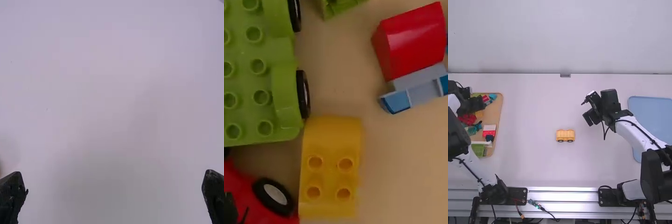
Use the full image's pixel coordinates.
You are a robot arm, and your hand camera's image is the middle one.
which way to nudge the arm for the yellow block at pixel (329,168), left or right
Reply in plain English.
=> That's left.
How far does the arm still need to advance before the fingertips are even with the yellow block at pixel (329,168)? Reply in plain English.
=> Something like 3.9 cm.
